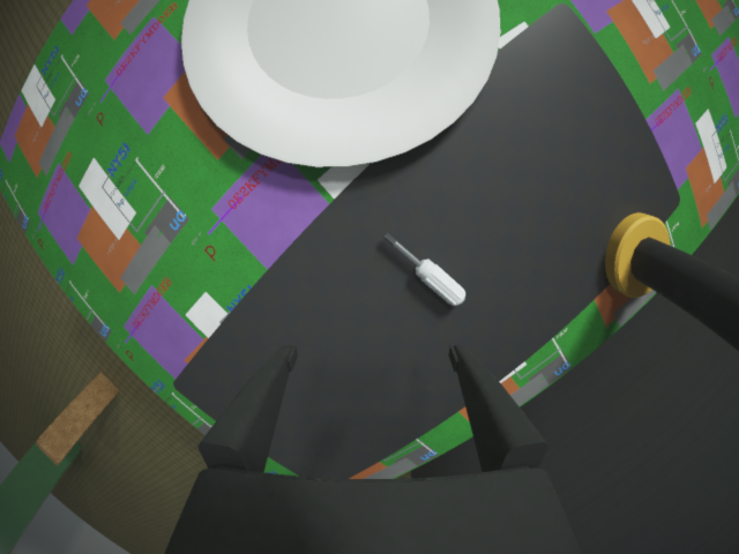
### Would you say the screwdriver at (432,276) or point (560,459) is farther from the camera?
point (560,459)

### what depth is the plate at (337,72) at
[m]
around 0.230 metres

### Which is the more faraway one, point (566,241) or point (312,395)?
point (312,395)

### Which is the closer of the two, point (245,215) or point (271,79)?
point (271,79)

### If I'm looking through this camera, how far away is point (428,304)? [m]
around 0.303 metres

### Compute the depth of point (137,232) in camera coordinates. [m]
around 0.279 metres

